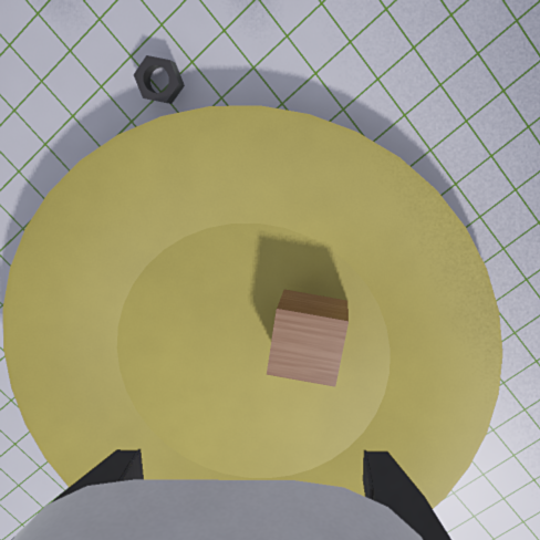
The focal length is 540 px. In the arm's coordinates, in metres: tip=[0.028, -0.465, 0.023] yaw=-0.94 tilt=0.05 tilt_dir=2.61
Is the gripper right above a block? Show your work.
Block: at (308, 338)
Where the gripper would land: (288, 331)
Error right in the image: about 0.009 m
Error up in the image: about -0.003 m
Image right, in the arm's axes = (cos(yaw), sin(yaw)) = (cos(-0.94), sin(-0.94)) = (0.590, -0.808)
Image up, in the arm's axes = (-sin(yaw), cos(yaw)) = (0.808, 0.590)
Move = error right * image right + error up * image up = 0.009 * (0.590, -0.808) + (-0.003) * (0.808, 0.590) = (0.003, -0.009) m
Target = tip + move = (0.028, -0.465) + (0.003, -0.009) = (0.031, -0.474) m
Length of the move = sqrt(0.003^2 + (-0.009)^2) = 0.009 m
Lined up (within 0.02 m)? 0.009 < 0.02, so yes
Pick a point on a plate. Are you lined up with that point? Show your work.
Plate: at (200, 288)
Where the gripper would land: (288, 331)
Error right in the image: about -0.051 m
Error up in the image: about 0.011 m
Image right, in the arm's axes = (cos(yaw), sin(yaw)) = (cos(-0.94), sin(-0.94)) = (0.590, -0.808)
Image up, in the arm's axes = (-sin(yaw), cos(yaw)) = (0.808, 0.590)
Move = error right * image right + error up * image up = -0.051 * (0.590, -0.808) + 0.011 * (0.808, 0.590) = (-0.021, 0.048) m
Target = tip + move = (0.028, -0.465) + (-0.021, 0.048) = (0.007, -0.417) m
Length of the move = sqrt((-0.021)^2 + 0.048^2) = 0.052 m
Lined up (within 0.02 m)? 0.052 >= 0.02, so no
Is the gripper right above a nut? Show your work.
Nut: at (146, 74)
Where the gripper would land: (288, 331)
Error right in the image: about -0.071 m
Error up in the image: about 0.119 m
Image right, in the arm's axes = (cos(yaw), sin(yaw)) = (cos(-0.94), sin(-0.94)) = (0.590, -0.808)
Image up, in the arm's axes = (-sin(yaw), cos(yaw)) = (0.808, 0.590)
Move = error right * image right + error up * image up = -0.071 * (0.590, -0.808) + 0.119 * (0.808, 0.590) = (0.054, 0.128) m
Target = tip + move = (0.028, -0.465) + (0.054, 0.128) = (0.082, -0.337) m
Length of the move = sqrt(0.054^2 + 0.128^2) = 0.139 m
Lined up (within 0.02 m)? 0.139 >= 0.02, so no
